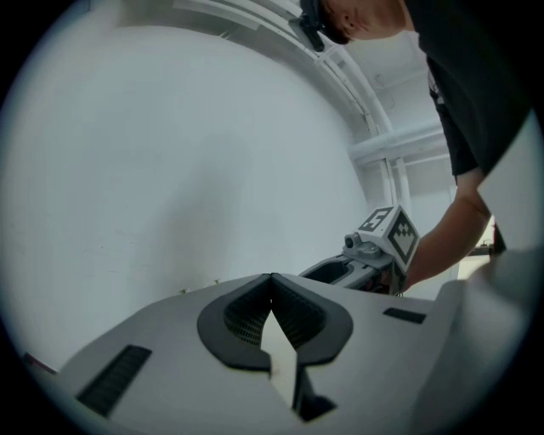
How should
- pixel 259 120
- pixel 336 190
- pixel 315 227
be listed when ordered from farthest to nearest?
1. pixel 336 190
2. pixel 315 227
3. pixel 259 120

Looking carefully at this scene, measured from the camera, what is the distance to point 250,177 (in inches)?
22.56

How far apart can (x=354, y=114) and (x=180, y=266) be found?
2814 mm

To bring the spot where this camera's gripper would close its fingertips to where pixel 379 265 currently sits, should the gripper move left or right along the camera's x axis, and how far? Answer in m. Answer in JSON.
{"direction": "right", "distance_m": 0.123}

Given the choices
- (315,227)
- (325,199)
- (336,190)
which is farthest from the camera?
(336,190)

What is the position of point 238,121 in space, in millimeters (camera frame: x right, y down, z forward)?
(-171, -482, 555)

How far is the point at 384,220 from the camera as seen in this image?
14.6cm

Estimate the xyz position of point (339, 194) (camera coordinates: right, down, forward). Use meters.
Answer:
(0.604, -0.201, 1.061)

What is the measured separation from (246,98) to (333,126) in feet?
3.57

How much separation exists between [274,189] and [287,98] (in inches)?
32.50

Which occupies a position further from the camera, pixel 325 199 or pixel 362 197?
pixel 362 197

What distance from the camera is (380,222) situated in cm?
15.3

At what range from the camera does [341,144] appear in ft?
4.05

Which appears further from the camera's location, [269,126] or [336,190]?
[336,190]

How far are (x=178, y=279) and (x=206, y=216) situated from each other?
255 mm

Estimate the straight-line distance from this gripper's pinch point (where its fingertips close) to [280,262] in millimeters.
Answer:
553

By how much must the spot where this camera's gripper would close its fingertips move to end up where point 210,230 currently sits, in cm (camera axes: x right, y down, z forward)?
(-24.1, 0.0, 34.6)

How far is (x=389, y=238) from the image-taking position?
0.420 ft

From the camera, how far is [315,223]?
82.4 cm

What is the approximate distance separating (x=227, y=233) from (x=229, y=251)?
0.07 m

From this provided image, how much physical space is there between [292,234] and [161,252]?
1.976 feet

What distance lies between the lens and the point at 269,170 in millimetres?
639

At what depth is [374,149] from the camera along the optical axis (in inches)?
43.79

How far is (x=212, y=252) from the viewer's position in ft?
1.48

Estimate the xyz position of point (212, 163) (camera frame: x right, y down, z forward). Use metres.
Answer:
(-0.245, -0.217, 0.475)

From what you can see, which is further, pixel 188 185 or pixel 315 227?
pixel 315 227

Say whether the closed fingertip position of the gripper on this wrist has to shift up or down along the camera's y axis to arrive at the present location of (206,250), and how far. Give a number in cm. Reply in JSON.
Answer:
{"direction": "down", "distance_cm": 7.2}
